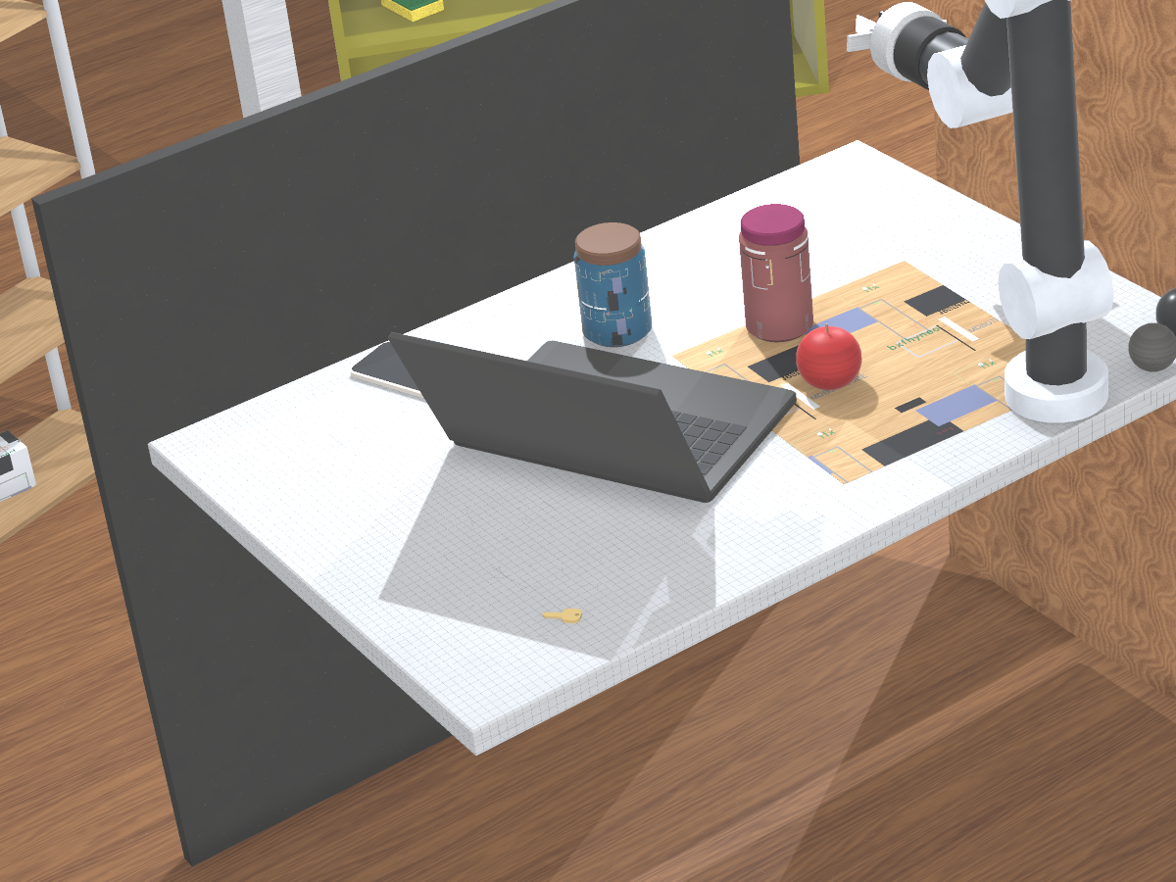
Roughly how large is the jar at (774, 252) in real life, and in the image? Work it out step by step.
True span ≈ 14.7 cm
Edges: (771, 204), (780, 341)
Span in the image = √((780 − 771)² + (341 − 204)²) = 137 px
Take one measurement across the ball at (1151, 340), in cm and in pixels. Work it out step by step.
True span ≈ 4.9 cm
Edges: (1151, 323), (1151, 371)
Span in the image = 371 − 323 = 48 px
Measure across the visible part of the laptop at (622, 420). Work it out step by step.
True span ≈ 35.5 cm
Edges: (411, 376), (755, 448)
Span in the image = √((755 − 411)² + (448 − 376)²) = 351 px
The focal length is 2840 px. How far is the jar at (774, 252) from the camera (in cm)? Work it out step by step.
Depth = focal length × true span ÷ span in the image = 2840 × 14.7 ÷ 137 = 304.7 cm
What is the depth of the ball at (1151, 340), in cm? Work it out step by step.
Depth = focal length × true span ÷ span in the image = 2840 × 4.9 ÷ 48 = 289.9 cm
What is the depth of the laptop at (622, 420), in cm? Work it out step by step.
Depth = focal length × true span ÷ span in the image = 2840 × 35.5 ÷ 351 = 287.2 cm
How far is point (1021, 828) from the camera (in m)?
3.387
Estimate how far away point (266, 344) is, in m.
3.216
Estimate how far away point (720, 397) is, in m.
2.952
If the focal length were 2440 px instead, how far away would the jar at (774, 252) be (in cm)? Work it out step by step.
Depth = focal length × true span ÷ span in the image = 2440 × 14.7 ÷ 137 = 261.8 cm
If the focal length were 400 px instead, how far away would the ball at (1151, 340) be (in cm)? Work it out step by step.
Depth = focal length × true span ÷ span in the image = 400 × 4.9 ÷ 48 = 40.8 cm
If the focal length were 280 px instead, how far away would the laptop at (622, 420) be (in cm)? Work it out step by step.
Depth = focal length × true span ÷ span in the image = 280 × 35.5 ÷ 351 = 28.3 cm
